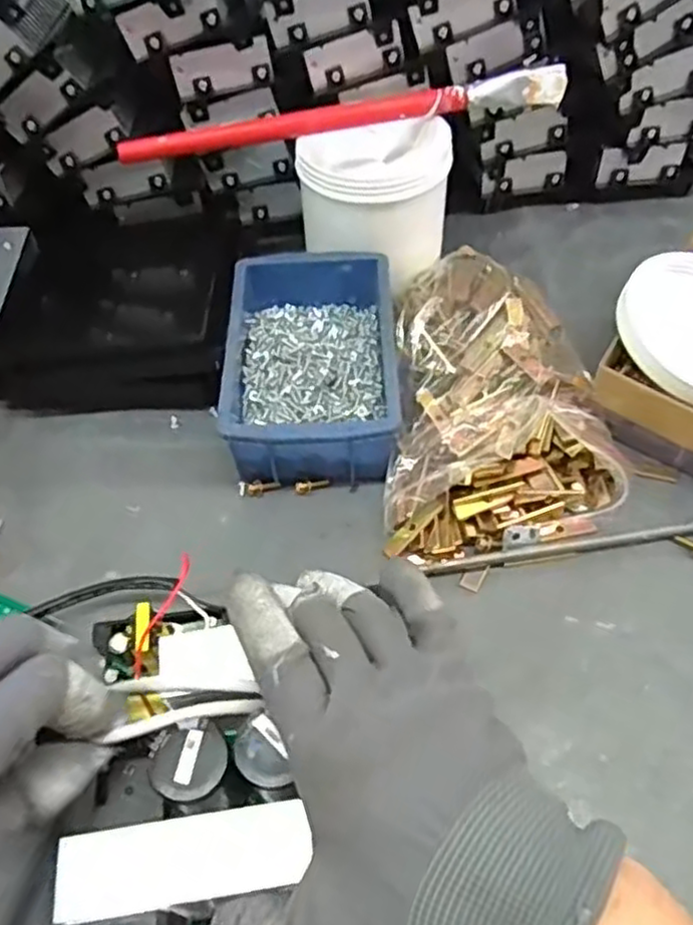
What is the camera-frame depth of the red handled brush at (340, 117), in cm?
43.3
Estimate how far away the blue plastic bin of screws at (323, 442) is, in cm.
41.0
